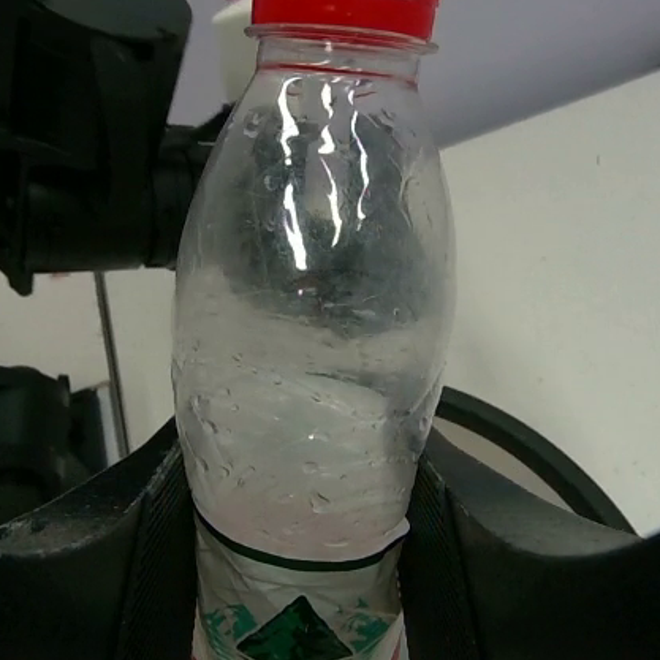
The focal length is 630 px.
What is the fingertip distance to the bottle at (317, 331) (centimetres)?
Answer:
Around 6.0 cm.
